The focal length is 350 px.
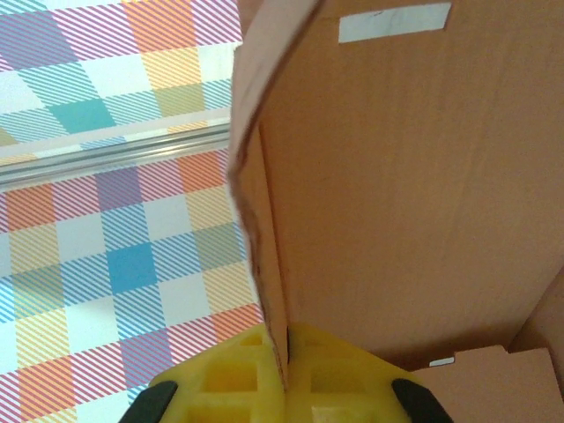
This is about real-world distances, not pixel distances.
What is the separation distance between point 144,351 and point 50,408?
174 mm

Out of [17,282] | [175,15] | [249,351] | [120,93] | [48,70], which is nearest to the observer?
[249,351]

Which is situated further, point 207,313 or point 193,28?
point 207,313

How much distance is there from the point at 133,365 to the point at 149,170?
1.292 feet

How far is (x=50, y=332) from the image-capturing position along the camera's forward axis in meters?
0.637

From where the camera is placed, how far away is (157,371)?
2.088 ft

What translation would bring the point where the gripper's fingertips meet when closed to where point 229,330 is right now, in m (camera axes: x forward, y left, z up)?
(0.579, 0.096, -0.193)

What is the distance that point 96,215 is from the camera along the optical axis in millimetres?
714

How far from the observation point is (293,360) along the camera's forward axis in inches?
2.78

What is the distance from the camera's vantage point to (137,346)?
2.119 ft

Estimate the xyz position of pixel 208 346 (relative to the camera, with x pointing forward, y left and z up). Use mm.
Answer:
(659, 133, -256)

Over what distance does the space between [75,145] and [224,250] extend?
1.216 ft

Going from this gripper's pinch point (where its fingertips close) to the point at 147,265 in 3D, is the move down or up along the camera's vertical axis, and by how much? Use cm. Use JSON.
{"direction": "down", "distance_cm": 7.1}

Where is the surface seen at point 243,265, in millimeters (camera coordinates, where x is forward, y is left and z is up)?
(714, 71, -109)

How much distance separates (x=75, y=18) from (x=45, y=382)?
23.55 inches

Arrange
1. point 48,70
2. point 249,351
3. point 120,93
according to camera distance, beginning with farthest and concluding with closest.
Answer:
point 120,93 > point 48,70 > point 249,351

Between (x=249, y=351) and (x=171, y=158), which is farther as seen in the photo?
(x=171, y=158)

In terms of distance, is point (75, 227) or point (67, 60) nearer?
point (67, 60)

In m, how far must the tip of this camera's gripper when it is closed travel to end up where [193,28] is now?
0.535

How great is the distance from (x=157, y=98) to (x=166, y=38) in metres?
0.142

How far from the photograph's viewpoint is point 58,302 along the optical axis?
2.147 ft

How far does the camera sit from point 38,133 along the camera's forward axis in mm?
636

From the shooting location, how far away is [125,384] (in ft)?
2.046

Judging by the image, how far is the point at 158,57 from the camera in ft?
1.788

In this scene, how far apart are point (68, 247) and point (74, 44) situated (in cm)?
39.2

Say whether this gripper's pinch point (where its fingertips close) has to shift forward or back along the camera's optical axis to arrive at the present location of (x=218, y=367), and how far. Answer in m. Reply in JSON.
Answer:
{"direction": "back", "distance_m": 0.022}

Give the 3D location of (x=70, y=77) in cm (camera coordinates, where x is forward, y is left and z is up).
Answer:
(53.6, 32.4, 21.1)
